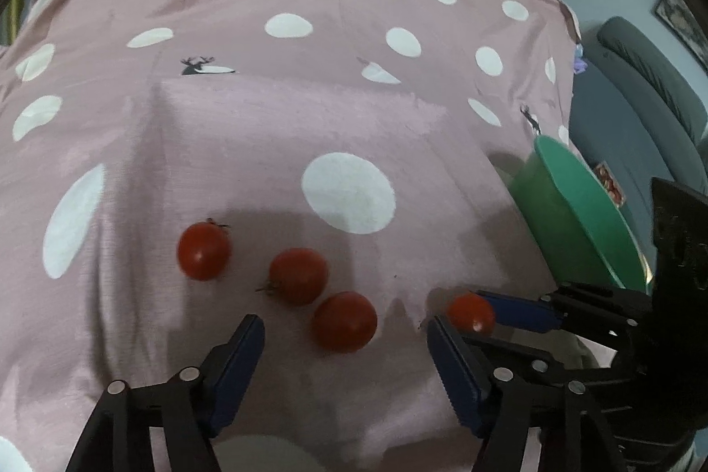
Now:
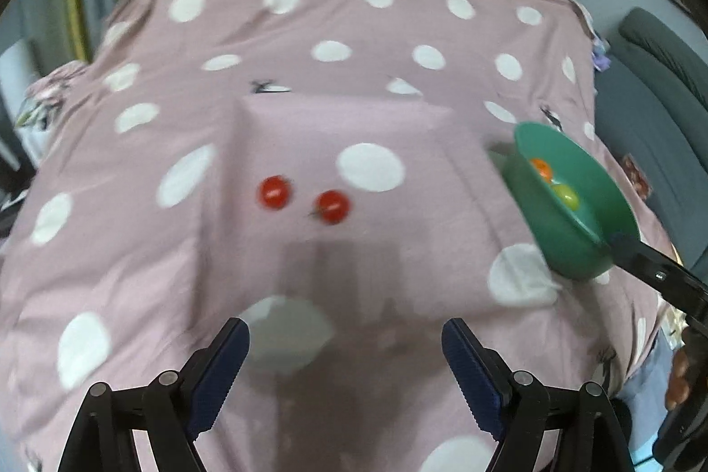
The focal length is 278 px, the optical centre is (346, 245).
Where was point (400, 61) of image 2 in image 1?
[372, 44]
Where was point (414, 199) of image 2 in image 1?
[415, 242]
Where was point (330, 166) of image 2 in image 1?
[290, 192]
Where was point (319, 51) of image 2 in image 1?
[274, 25]
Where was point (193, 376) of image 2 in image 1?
on the gripper
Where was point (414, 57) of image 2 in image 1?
[388, 40]
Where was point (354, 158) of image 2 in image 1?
[325, 178]
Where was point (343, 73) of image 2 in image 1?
[303, 52]
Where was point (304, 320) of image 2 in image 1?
[286, 466]
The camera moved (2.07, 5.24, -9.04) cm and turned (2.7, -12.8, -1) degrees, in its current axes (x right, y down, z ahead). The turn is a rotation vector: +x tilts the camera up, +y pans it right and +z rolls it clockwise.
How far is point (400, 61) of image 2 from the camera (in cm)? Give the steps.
Match in image 1: (372, 44)
Lens distortion: too large to triangulate
Depth by eye ≈ 43.9 cm
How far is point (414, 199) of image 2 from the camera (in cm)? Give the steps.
Match in image 1: (415, 242)
Lens distortion: small
Corrected for the turn = (415, 242) rotated by (-2.7, 12.8, 1) degrees = (486, 257)
Parallax in x = 486 - 414 = 72 px
Pixels from centre = 486 - 346 = 140 px
Depth = (focal length * move right - pixels from centre * move ahead) / parallax = (278 * 2.07 - 140 * (-9.04)) / 72 = (575.46 - (-1265.6)) / 72 = 1841.06 / 72 = 25.6 cm
